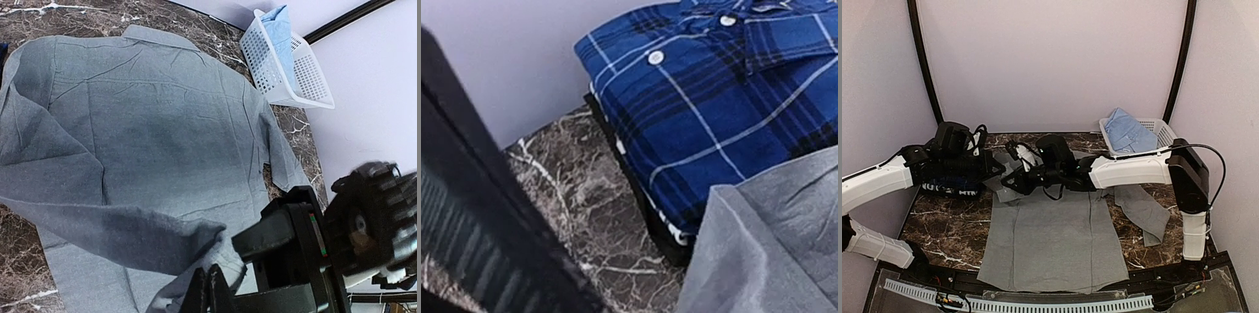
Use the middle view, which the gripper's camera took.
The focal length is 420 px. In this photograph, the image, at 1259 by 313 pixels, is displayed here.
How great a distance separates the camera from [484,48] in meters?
0.468

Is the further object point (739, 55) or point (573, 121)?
point (573, 121)

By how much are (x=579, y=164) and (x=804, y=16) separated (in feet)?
0.856

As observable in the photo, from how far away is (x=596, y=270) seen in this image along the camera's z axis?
328mm

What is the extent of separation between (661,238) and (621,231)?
50 millimetres

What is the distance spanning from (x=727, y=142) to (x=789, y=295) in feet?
0.387

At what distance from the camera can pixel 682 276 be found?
29.9 centimetres

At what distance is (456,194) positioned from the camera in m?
0.045

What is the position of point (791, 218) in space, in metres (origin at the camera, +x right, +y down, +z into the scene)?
(0.103, 0.037, 0.250)

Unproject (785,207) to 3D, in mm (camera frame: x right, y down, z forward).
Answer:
(99, 30, 251)

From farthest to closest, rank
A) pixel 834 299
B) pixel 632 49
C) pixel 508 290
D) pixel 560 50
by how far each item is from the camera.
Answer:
pixel 560 50
pixel 632 49
pixel 834 299
pixel 508 290

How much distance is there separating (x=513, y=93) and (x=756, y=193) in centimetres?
35.7

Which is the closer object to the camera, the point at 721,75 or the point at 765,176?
the point at 765,176

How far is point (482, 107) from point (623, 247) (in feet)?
0.928

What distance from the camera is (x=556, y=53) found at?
0.509 m

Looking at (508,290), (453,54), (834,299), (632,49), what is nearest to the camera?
(508,290)

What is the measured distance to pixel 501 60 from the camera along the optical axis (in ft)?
1.590

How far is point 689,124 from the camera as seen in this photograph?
307 mm

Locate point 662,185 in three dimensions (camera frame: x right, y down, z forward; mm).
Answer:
(22, 19, 280)

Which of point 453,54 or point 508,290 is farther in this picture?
point 453,54

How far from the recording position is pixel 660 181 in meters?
0.283

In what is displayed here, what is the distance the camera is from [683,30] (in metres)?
0.357

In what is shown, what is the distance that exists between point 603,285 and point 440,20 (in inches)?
13.53
